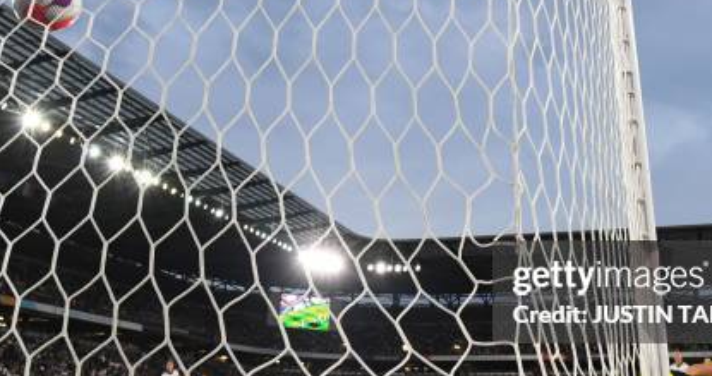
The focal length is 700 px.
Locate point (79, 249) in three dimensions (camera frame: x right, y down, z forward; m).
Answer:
(-8.48, 1.91, 22.06)

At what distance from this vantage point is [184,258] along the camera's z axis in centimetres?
2387

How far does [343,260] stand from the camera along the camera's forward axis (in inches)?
1002

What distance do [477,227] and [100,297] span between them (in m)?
22.0

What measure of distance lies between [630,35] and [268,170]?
1325 millimetres

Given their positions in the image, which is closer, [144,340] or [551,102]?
[551,102]

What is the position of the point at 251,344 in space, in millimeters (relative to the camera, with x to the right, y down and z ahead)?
(-3943, 5919, 26659)

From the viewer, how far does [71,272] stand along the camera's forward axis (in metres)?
23.2

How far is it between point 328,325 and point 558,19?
995 inches

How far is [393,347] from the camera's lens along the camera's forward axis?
1127 inches

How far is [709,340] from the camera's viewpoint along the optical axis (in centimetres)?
2355

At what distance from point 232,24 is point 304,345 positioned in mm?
26445

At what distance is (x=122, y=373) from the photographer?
2027cm

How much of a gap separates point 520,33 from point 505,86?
15 centimetres

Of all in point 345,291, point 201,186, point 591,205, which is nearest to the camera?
point 591,205

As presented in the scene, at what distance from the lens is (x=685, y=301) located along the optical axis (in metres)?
25.9

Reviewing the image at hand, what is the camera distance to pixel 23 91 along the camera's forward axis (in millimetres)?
14925

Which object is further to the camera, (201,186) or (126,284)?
(126,284)

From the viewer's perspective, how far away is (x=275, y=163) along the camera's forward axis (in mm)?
2784

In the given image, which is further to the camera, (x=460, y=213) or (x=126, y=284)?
(x=126, y=284)

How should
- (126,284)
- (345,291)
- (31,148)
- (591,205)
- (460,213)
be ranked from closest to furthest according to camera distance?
(460,213), (591,205), (31,148), (126,284), (345,291)

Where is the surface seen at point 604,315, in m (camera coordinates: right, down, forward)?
(0.91, 0.47, 2.51)

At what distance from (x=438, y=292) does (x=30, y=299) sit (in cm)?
1701
